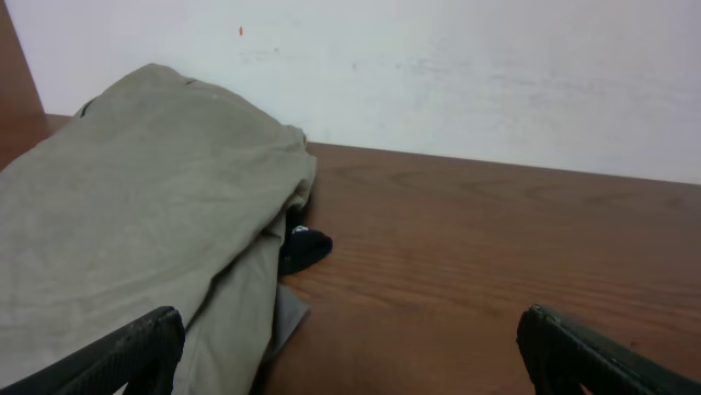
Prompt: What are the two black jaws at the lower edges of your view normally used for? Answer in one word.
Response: Gripping

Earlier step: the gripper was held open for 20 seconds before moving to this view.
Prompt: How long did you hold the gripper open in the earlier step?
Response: I held the gripper open for 20 seconds.

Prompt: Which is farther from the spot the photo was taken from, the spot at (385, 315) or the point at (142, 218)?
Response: the spot at (385, 315)

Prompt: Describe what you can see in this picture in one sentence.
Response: A greyish-green piece of fabric lies on the left of a brown wooden surface with a white wall behind it, and two black gripper jaws show at the lower edges.

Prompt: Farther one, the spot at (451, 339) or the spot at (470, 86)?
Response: the spot at (470, 86)

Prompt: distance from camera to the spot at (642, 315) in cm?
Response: 33.9cm

